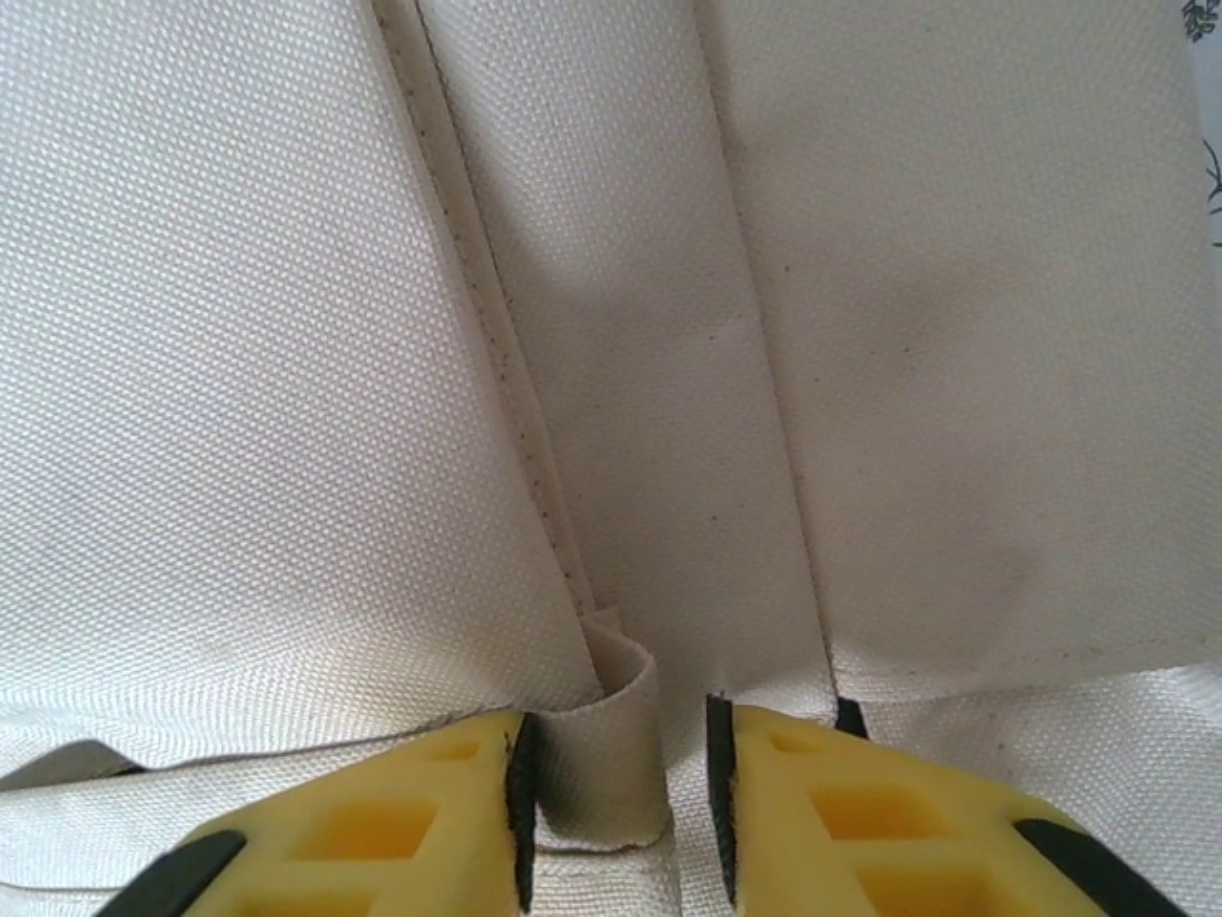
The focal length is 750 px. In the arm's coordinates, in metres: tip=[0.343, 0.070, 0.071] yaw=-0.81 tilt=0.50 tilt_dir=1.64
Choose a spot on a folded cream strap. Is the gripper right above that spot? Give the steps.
Folded cream strap: pixel (608, 765)
Where the gripper would land: (630, 736)
Offset right in the image ≈ -0.003 m
Offset up in the image ≈ -0.004 m
Image right, in the arm's axes = (cos(yaw), sin(yaw)) = (cos(-0.81), sin(-0.81)) = (0.689, -0.724)
Image up, in the arm's axes = (-sin(yaw), cos(yaw)) = (0.724, 0.689)
Move = offset right · image right + offset up · image up = -0.003 · (0.689, -0.724) + (-0.004) · (0.724, 0.689) = (-0.005, -0.001) m
Goal = tip + move = (0.343, 0.070) + (-0.005, -0.001) = (0.338, 0.069) m
Distance to move = √((-0.005)² + (-0.001)²) = 0.005 m
Lined up (within 0.02 m)? 0.005 < 0.02, so yes
